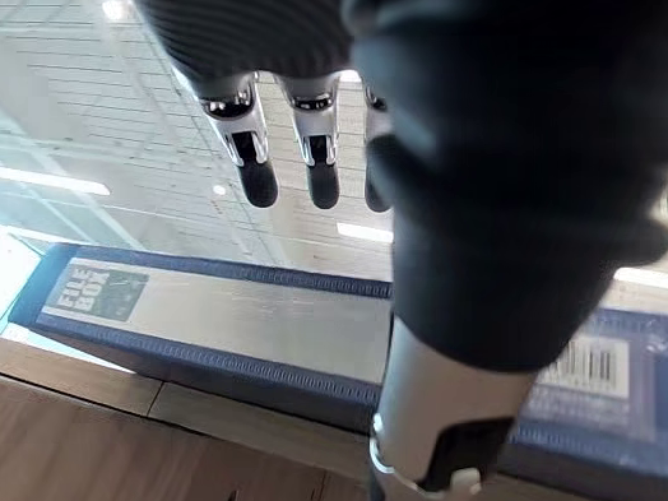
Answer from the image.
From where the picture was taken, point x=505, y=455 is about 0.118 m away.
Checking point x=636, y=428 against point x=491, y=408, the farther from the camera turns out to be point x=636, y=428.
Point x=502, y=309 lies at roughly 0.053 m from the camera.
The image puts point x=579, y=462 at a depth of 0.098 m.
